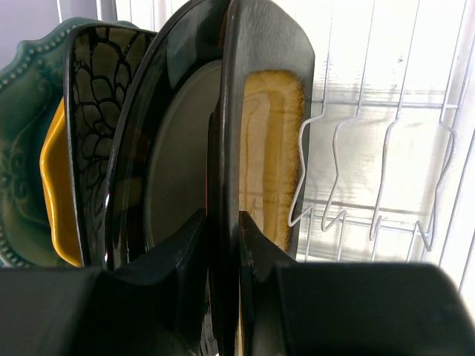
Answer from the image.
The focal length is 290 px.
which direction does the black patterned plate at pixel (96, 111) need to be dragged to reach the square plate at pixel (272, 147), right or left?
right
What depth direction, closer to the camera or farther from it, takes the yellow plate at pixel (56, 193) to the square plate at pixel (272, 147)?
farther
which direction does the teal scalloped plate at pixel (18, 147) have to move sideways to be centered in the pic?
right
